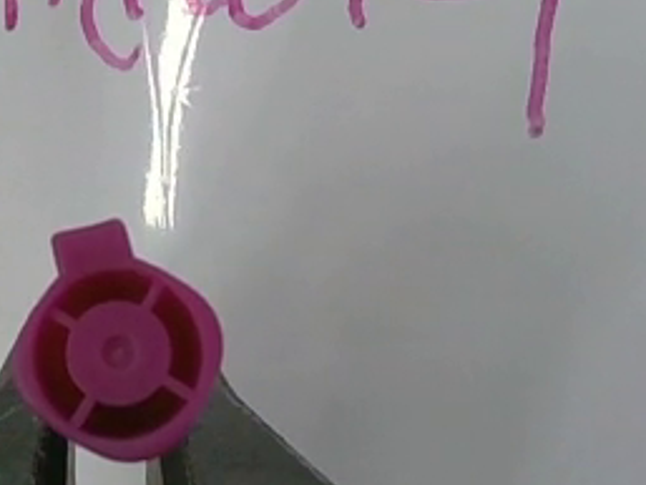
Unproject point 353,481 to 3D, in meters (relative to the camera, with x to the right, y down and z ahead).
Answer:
(0.006, 0.051, 0.216)

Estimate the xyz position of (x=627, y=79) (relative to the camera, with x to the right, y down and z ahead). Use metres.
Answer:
(0.053, -0.029, 0.183)

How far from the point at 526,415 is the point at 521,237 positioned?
37 mm

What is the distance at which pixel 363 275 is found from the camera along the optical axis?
8.01 inches

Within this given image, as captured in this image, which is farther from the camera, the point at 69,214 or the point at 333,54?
the point at 69,214

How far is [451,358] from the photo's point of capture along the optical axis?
0.20m

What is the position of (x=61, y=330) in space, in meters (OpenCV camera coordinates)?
(-0.023, 0.008, 0.086)

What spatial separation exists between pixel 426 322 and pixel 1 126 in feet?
0.33

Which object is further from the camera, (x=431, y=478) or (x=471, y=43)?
(x=431, y=478)

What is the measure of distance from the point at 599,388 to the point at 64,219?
0.11 metres

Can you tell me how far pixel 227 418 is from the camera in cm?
10.4

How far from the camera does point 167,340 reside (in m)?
0.09

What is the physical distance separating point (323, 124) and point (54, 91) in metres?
0.06

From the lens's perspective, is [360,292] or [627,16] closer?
[627,16]

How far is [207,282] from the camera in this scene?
8.31 inches

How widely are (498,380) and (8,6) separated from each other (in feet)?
0.42

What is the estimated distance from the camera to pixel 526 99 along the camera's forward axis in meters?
0.19

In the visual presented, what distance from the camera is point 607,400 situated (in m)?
0.20

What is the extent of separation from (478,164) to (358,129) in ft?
0.08

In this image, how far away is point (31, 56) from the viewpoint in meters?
0.20

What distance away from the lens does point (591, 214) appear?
19.0 cm
